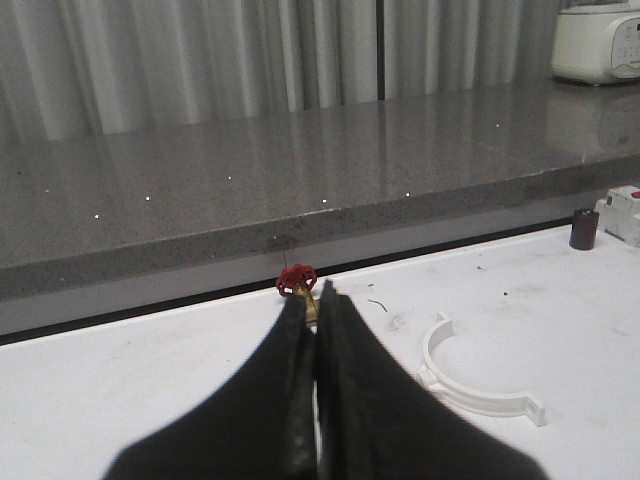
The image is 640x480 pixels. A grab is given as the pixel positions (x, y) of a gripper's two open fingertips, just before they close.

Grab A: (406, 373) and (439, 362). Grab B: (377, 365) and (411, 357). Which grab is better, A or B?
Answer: A

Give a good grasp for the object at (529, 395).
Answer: [[409, 395], [454, 374]]

